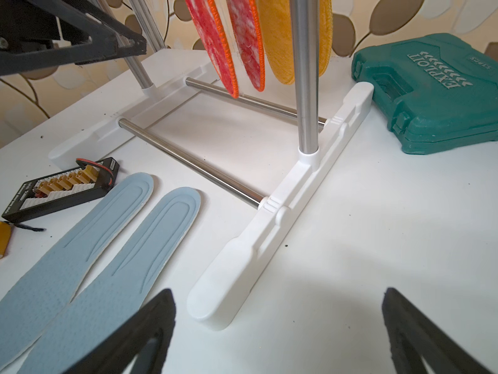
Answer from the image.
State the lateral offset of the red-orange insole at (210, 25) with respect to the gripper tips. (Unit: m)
left 0.067
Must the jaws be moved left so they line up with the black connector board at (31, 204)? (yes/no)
yes
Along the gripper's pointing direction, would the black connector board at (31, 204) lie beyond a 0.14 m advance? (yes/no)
yes
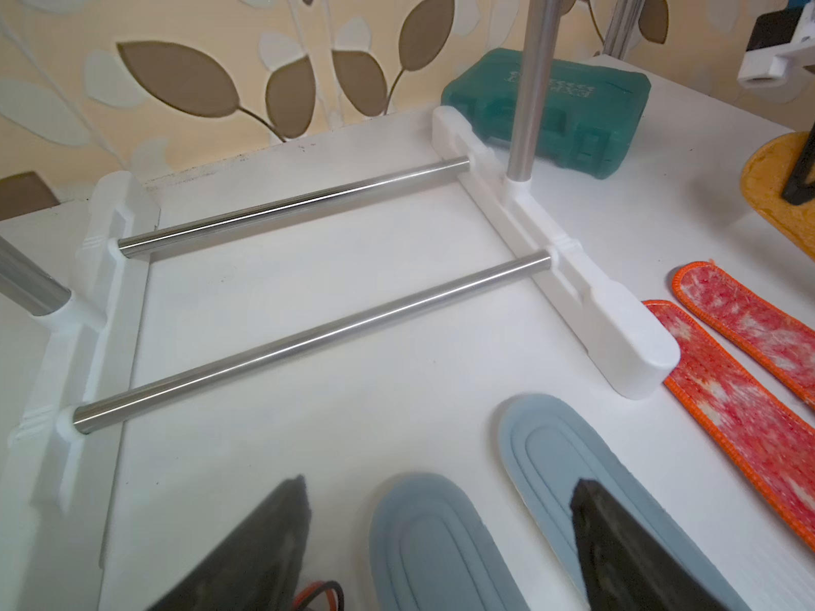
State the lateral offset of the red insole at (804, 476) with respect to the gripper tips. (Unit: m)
right 0.229
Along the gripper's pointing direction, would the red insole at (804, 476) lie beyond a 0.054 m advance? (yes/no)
yes
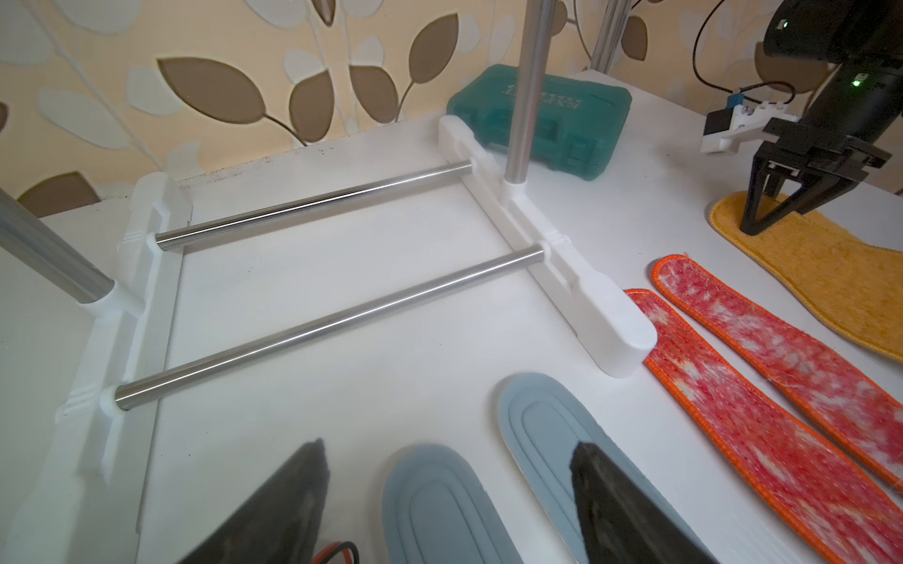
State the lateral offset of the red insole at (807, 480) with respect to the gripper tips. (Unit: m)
right 0.237
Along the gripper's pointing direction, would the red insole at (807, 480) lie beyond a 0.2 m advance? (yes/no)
no
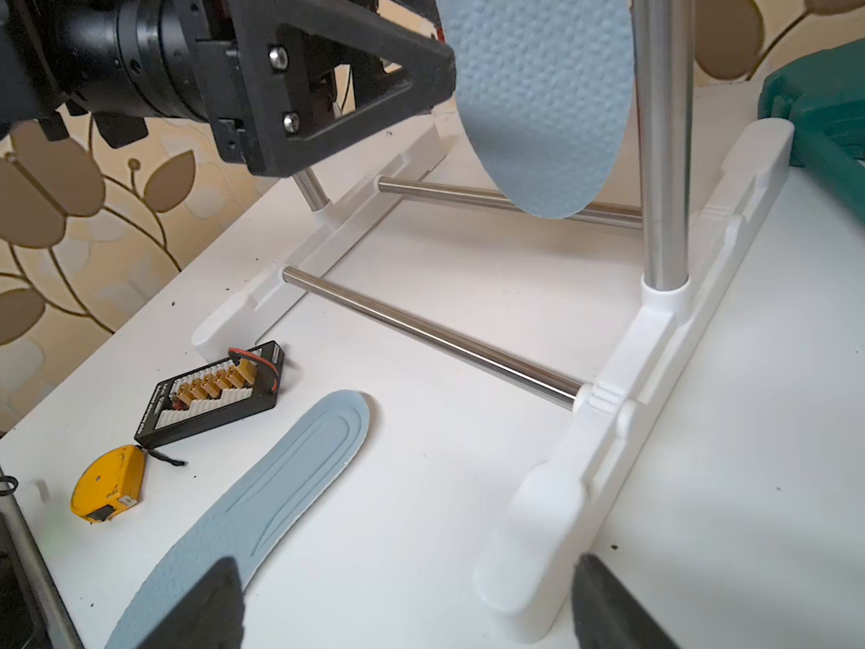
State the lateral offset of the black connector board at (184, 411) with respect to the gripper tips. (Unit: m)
left 0.211
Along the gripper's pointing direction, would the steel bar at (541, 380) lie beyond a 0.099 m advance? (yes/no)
yes
